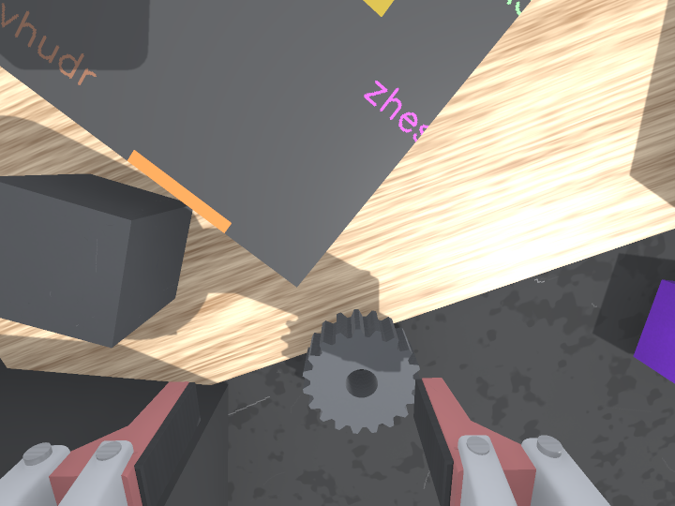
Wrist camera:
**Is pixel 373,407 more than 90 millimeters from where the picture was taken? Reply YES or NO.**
YES

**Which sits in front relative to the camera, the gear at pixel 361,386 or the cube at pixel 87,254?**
the cube

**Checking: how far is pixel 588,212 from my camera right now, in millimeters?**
120 millimeters

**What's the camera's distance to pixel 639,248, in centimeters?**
12.5 centimeters

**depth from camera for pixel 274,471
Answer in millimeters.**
152 millimeters

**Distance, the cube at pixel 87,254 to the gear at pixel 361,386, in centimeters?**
9.5 centimeters

